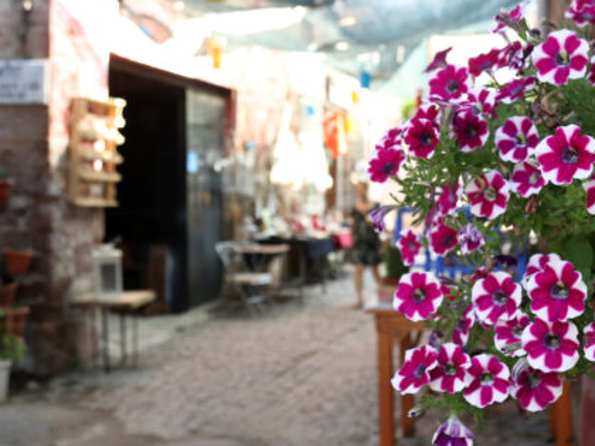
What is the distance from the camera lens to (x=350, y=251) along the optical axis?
1595 cm

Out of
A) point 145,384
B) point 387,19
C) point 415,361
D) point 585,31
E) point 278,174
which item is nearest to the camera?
point 415,361

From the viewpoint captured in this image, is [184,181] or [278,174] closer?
[184,181]

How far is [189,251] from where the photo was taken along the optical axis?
1046 cm

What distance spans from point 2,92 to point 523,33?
20.7ft

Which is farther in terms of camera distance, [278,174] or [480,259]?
[278,174]

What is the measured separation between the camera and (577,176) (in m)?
1.03

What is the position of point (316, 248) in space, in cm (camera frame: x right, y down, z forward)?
(25, 33, 1215)

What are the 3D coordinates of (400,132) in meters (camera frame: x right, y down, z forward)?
(0.15, -0.13, 1.33)

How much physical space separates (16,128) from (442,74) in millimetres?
6182

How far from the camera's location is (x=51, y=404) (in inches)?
250

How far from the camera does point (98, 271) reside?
735cm

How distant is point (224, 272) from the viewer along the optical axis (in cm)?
1146

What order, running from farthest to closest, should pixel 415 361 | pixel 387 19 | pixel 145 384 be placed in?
pixel 387 19 > pixel 145 384 > pixel 415 361

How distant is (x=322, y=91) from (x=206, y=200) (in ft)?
18.5

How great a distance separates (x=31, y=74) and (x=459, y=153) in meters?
6.20

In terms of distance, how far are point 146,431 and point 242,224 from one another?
648 cm

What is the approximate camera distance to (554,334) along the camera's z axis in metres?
1.08

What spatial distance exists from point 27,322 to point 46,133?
4.62ft

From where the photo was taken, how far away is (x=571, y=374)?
116 centimetres

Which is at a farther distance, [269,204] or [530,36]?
[269,204]

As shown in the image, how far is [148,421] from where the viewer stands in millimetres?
5808

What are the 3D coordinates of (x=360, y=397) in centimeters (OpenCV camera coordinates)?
(42, 115, 621)
